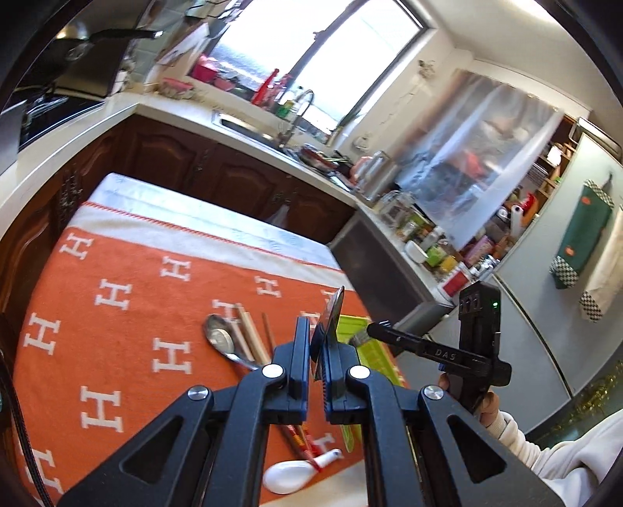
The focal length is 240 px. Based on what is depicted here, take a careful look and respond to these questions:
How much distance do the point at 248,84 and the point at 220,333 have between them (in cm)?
138.6

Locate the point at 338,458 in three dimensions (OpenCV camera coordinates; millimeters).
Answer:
(38, 263, 247)

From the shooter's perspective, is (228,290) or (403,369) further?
(403,369)

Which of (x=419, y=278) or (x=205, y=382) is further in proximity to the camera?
(x=419, y=278)

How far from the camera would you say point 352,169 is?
52.64 inches

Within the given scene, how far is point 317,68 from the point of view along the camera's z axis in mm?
1181

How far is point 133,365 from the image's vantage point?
19.2 centimetres

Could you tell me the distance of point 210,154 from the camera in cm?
74.9

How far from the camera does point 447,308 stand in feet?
2.628

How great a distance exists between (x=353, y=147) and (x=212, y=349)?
1.584 m

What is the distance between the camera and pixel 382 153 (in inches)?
43.71

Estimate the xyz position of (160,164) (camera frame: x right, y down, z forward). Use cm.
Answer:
(-53.9, -35.9, 68.5)

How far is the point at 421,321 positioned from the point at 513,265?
1.323 feet

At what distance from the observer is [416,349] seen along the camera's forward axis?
0.697 feet

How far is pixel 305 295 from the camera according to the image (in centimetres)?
49.7

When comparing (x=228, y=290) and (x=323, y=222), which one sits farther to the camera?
(x=323, y=222)

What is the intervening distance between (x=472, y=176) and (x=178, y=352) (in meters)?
1.425
